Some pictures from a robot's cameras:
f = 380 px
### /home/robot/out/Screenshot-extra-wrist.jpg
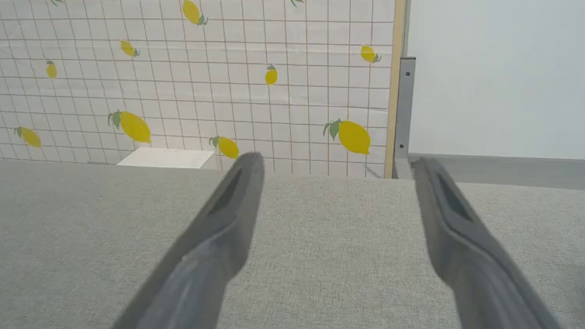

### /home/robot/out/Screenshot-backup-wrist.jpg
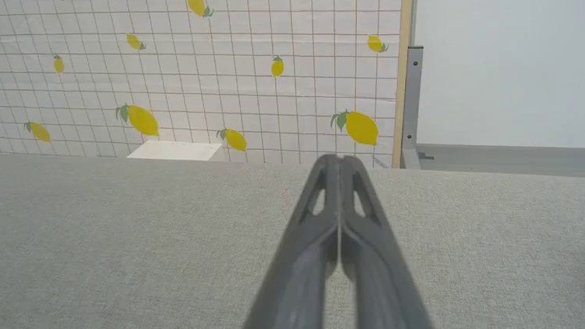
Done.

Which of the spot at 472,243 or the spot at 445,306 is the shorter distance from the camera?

the spot at 445,306

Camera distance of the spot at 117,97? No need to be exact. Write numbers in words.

one hundred five centimetres

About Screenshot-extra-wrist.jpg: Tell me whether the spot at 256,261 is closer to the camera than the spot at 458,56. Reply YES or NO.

YES

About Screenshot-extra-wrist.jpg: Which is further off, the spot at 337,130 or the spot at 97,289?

the spot at 337,130

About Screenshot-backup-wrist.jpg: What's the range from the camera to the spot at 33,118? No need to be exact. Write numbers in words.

one hundred fifteen centimetres

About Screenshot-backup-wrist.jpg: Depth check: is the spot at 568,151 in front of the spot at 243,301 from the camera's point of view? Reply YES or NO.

NO

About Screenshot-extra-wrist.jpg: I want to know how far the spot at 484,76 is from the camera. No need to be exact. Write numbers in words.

ninety-six centimetres

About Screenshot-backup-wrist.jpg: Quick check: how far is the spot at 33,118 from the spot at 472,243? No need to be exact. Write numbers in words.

one hundred twenty-three centimetres

